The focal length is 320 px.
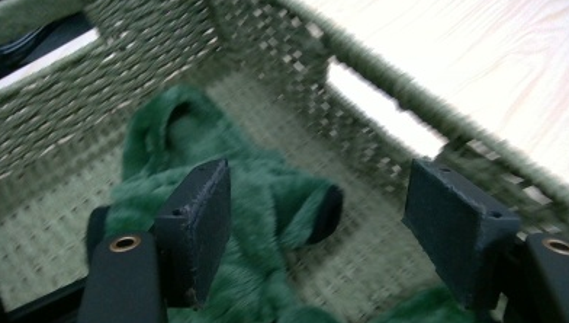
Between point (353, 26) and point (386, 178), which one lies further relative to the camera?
point (353, 26)

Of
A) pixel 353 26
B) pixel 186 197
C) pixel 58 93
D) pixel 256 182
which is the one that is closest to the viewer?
pixel 186 197

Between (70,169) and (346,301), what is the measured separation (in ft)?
0.806

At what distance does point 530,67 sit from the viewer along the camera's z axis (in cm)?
29.4

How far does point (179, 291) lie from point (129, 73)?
244 millimetres

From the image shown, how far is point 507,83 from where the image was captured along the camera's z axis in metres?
0.287

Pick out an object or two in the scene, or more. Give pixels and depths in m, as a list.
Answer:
- green fuzzy cloth [260,205]: 0.175 m

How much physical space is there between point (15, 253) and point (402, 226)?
0.292 metres

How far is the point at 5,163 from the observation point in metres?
0.257

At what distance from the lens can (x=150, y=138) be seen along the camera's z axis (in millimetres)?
231

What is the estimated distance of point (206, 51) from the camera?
297 mm

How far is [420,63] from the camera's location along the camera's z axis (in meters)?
0.306

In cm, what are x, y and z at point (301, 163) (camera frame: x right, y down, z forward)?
(1.4, 0.2, 25.5)

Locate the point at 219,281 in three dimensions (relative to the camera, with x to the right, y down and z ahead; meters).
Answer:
(-0.033, 0.062, 0.163)

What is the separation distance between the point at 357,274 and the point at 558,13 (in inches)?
13.85

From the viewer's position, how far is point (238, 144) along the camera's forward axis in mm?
235

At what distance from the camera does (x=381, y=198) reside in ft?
0.788

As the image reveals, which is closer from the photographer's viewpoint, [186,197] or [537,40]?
[186,197]
